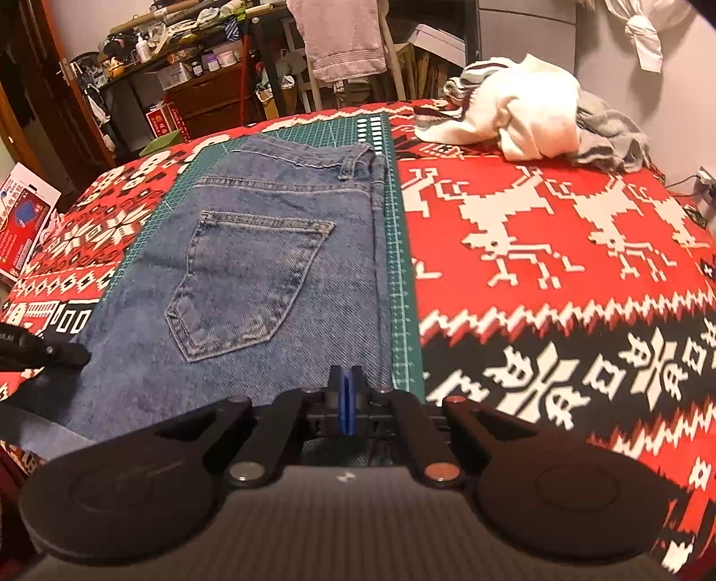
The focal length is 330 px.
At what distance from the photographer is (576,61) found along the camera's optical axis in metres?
1.00

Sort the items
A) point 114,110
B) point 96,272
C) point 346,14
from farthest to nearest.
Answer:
point 114,110
point 346,14
point 96,272

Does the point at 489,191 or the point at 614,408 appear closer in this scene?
the point at 614,408

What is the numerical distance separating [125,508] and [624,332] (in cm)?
25.5

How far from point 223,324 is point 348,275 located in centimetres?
8.8

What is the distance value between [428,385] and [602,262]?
173 millimetres

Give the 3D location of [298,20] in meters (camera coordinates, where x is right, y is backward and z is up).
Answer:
(-0.160, -0.842, 0.936)

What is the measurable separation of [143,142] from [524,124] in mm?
2529

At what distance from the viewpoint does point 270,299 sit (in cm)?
21.2

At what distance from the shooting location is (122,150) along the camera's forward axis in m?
1.71

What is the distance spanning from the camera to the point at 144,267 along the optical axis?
0.849 ft

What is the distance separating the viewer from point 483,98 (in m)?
0.29

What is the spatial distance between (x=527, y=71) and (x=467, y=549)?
0.42 metres

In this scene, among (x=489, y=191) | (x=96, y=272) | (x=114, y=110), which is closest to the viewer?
(x=489, y=191)

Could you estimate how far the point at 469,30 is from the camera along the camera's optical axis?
3.456ft

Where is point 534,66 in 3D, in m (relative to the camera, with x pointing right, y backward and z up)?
(0.228, -0.280, 0.274)

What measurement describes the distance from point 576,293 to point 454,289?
0.09 metres

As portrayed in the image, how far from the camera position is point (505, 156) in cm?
29.6

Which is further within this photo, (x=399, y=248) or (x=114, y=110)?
(x=114, y=110)

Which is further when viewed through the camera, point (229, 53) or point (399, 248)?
point (229, 53)

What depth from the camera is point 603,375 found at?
150 millimetres

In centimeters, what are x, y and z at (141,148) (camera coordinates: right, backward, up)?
(-148.7, -193.1, 106.6)

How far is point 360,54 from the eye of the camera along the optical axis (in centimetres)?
90.0
